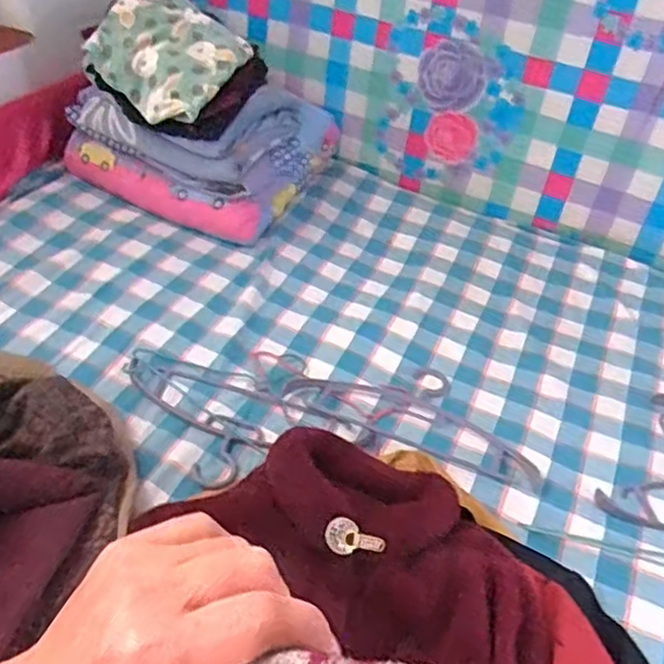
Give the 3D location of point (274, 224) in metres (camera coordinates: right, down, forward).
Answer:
(-0.117, -0.217, 1.400)

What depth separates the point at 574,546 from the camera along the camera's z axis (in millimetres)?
939

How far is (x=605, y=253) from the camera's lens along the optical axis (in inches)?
56.35

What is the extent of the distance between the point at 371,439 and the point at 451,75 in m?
0.78

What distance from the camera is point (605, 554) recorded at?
93.3 cm

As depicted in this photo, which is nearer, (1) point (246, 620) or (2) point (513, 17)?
(1) point (246, 620)

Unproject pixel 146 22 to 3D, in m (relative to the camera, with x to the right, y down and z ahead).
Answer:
(-0.339, -0.566, 1.259)

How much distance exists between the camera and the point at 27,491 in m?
0.85

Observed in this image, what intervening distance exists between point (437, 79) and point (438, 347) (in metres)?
0.57

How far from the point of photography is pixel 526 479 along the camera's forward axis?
1.01m

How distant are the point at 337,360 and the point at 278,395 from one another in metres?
0.13

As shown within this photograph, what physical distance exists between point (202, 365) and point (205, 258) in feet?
0.90

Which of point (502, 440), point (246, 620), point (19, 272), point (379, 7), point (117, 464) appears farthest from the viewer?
point (379, 7)

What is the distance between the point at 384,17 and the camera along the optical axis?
1.37 m

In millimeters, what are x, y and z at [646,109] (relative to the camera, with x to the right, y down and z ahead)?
(569, -404, 1281)

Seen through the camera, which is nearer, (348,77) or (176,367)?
(176,367)

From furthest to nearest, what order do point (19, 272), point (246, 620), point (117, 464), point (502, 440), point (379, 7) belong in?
point (379, 7), point (19, 272), point (502, 440), point (117, 464), point (246, 620)

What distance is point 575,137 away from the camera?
1.37 metres

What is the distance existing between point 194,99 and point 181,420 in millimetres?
568

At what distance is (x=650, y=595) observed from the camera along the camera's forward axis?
895mm

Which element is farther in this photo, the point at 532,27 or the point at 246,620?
the point at 532,27

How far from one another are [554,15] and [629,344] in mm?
602

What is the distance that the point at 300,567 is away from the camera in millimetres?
841
